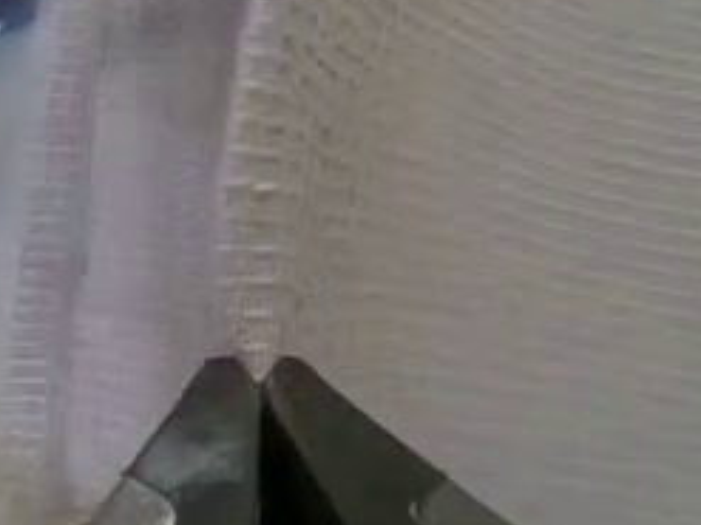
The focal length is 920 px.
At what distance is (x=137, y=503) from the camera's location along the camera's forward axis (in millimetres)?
66

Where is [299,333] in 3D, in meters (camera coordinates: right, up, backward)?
(-0.008, -0.010, -0.133)

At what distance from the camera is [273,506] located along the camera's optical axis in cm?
8.8

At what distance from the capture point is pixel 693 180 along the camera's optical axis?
0.542 ft

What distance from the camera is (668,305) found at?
162 millimetres

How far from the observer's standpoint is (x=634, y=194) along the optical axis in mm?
163

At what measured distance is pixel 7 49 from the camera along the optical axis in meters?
0.942

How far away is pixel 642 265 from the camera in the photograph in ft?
0.531

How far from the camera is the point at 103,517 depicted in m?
0.064

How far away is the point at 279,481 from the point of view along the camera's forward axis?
8.7 centimetres
